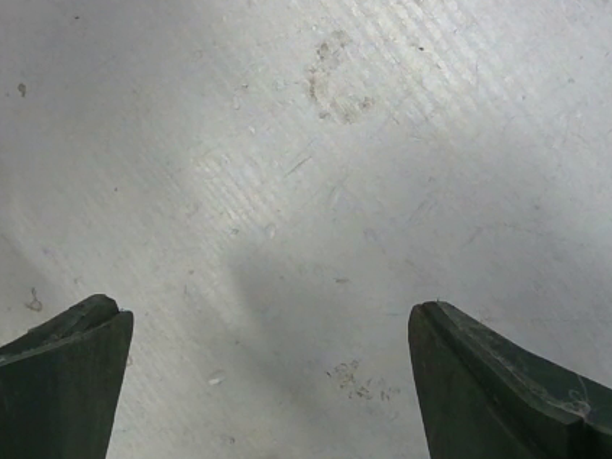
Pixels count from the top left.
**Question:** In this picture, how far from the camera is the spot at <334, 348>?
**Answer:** 7.4 inches

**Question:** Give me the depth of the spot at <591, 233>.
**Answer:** 6.7 inches

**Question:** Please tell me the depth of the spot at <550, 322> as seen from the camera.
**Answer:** 6.9 inches

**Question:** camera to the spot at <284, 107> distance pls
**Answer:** 7.2 inches

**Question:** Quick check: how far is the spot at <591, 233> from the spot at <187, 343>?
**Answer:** 4.8 inches

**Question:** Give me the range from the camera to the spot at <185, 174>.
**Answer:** 7.6 inches

